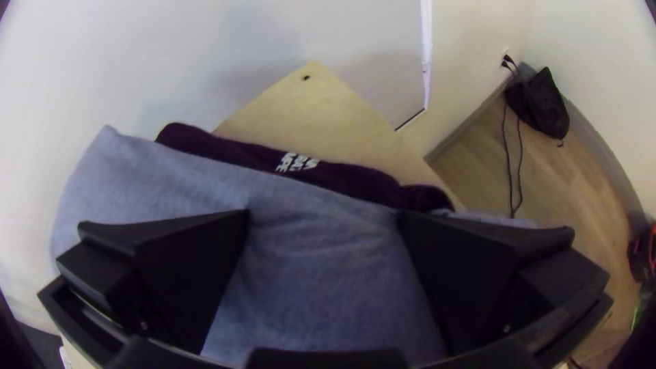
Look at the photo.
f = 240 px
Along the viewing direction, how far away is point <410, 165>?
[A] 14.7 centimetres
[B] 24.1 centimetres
[A]
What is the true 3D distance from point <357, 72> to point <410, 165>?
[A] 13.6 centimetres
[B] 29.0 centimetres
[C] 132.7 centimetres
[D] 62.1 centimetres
[B]
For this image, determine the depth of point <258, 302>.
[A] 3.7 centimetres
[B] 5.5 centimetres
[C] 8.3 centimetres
[C]
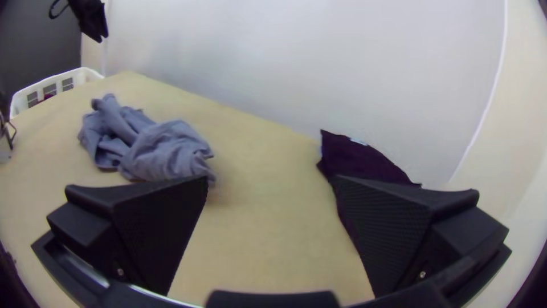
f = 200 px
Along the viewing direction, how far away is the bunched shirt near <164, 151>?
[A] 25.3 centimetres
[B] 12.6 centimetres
[A]
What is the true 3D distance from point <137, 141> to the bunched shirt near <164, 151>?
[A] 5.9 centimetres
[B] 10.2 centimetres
[A]
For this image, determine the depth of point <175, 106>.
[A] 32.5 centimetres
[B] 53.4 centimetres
[B]
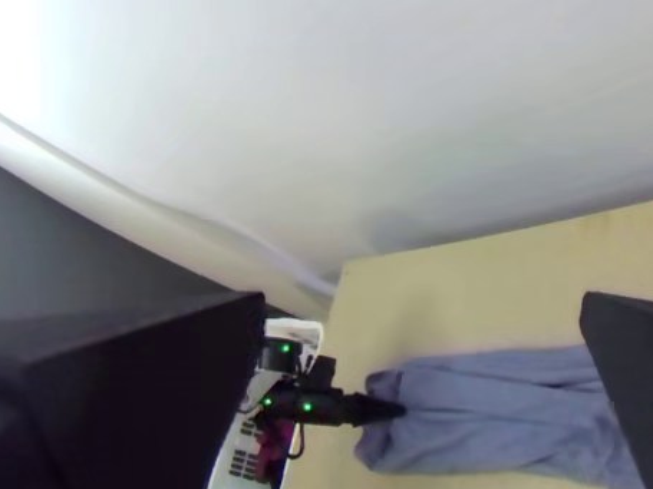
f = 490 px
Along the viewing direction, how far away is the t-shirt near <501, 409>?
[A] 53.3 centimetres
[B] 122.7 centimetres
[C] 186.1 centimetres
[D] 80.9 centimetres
[A]
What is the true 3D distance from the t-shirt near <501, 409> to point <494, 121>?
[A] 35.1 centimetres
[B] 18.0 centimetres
[A]
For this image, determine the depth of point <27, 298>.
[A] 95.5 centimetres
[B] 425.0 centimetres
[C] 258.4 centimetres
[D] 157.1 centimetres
[D]
